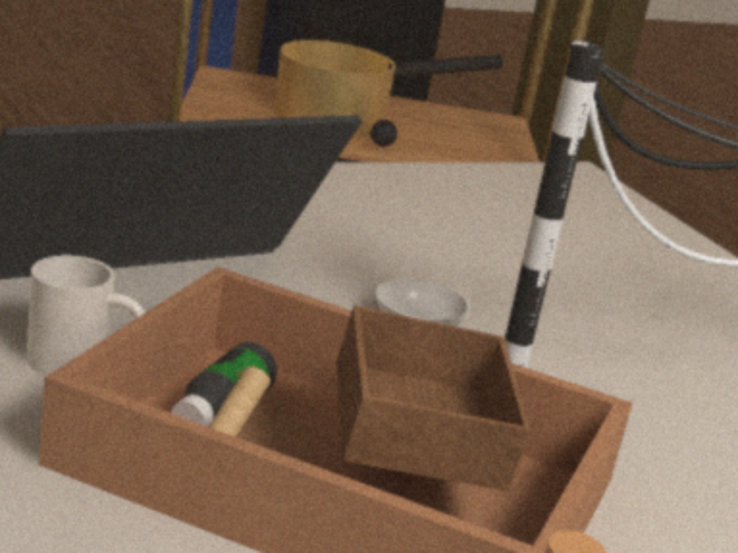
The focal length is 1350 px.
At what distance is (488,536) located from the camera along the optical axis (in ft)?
2.85

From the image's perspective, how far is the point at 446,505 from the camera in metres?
1.03

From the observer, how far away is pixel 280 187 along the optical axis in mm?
1322

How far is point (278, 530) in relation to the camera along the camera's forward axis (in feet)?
3.04

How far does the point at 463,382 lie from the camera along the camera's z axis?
1077 mm

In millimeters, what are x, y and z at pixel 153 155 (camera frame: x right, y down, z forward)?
(-190, -107, 1189)

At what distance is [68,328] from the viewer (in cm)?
109.7

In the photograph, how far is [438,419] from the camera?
93.7 centimetres

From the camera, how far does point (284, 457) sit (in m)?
0.92

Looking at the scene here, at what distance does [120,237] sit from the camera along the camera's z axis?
1287 mm

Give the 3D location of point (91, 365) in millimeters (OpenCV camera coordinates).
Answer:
(-206, 66, 998)

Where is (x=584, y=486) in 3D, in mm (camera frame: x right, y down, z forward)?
(152, 148, 947)
